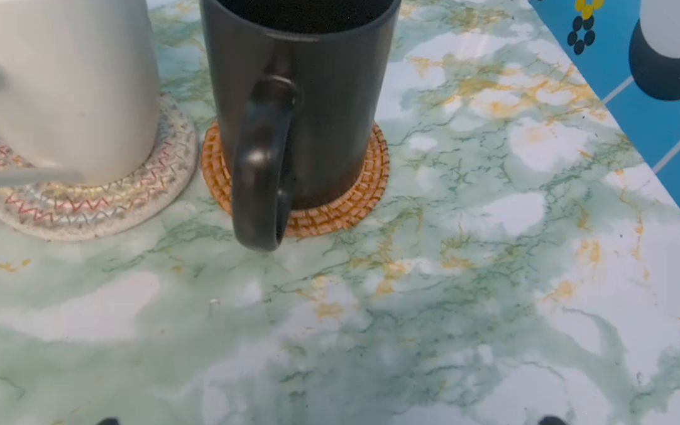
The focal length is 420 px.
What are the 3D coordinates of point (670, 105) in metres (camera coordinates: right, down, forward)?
(0.254, -0.077, 0.338)

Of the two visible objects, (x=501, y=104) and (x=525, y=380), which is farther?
(x=501, y=104)

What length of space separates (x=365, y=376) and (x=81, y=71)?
0.525 feet

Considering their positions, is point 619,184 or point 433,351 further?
point 619,184

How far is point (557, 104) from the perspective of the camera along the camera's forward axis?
316 millimetres

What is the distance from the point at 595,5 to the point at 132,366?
0.458m

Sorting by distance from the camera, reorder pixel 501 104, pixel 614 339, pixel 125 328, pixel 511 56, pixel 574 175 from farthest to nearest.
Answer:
pixel 511 56
pixel 501 104
pixel 574 175
pixel 614 339
pixel 125 328

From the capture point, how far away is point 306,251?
0.214 metres

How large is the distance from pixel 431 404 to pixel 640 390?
101 mm

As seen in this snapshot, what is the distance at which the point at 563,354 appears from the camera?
20.7 centimetres

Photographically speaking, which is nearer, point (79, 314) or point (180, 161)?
point (79, 314)

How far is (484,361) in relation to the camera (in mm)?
199

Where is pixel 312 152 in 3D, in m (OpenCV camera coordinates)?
(-0.012, -0.025, 0.182)

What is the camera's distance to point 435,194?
0.249m

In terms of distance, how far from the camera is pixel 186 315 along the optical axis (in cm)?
18.8

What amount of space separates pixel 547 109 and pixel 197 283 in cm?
26.3

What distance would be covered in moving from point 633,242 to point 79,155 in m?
0.293

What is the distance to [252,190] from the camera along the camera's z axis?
14.3 centimetres

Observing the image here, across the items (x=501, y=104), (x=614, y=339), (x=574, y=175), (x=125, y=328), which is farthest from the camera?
(x=501, y=104)

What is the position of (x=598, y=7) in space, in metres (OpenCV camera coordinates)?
(0.234, -0.175, 0.394)

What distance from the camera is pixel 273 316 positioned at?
194mm

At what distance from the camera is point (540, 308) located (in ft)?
0.719

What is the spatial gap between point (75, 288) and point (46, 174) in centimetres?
5.0
